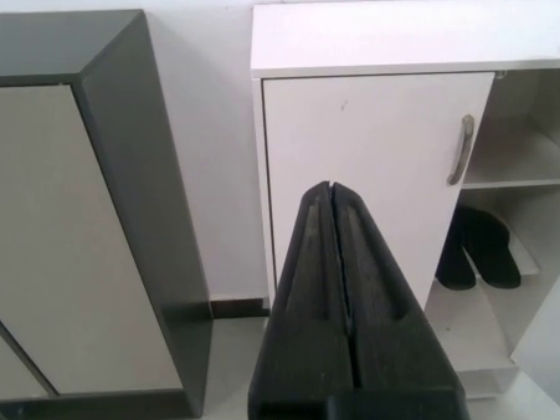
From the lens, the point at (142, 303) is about 0.67 m away.
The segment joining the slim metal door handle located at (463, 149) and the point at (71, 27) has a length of 0.56 m.
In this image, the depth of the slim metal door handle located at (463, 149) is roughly 0.51 m.
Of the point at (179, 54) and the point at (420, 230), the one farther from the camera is the point at (179, 54).
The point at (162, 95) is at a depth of 0.75 m.
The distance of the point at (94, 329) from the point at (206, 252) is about 0.34 m.
